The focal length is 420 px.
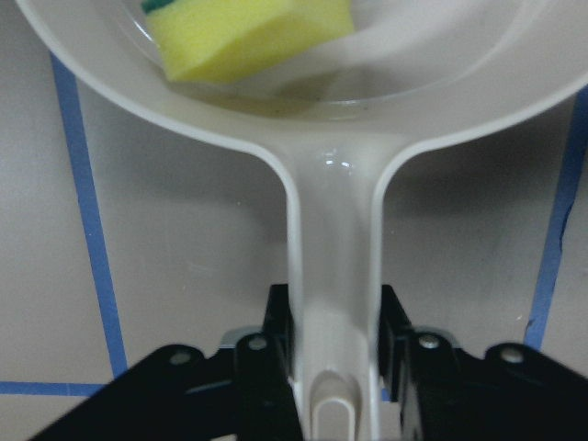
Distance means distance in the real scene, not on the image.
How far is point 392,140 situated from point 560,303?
150 mm

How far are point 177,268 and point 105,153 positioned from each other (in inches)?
2.75

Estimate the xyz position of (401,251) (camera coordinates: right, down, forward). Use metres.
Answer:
(0.053, 0.016, 0.217)

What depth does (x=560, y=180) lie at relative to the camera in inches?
8.20

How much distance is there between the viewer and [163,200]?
0.220 m

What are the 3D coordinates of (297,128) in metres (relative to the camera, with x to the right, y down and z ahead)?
(0.000, -0.035, 0.164)

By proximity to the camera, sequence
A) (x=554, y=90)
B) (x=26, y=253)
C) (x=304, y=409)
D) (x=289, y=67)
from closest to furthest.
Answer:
(x=554, y=90) → (x=304, y=409) → (x=289, y=67) → (x=26, y=253)

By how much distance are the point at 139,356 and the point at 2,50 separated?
17.5cm

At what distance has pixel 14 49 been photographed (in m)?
0.203

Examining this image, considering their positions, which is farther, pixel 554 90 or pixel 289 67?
pixel 289 67

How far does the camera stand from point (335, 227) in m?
0.156

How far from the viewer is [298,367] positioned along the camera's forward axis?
0.151 metres

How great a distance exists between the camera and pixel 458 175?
0.687ft

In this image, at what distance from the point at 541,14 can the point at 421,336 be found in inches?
5.50

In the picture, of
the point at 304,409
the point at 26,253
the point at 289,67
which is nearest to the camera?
the point at 304,409

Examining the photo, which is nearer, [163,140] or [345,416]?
[345,416]

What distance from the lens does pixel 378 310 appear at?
5.54 inches

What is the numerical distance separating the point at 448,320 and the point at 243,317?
0.111m

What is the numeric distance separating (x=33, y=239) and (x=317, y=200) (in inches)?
6.63

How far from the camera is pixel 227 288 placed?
231 millimetres

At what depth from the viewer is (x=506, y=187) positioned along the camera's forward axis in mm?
210

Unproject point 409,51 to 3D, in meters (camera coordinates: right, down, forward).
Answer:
(0.048, -0.072, 0.182)

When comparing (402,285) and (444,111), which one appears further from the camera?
(402,285)
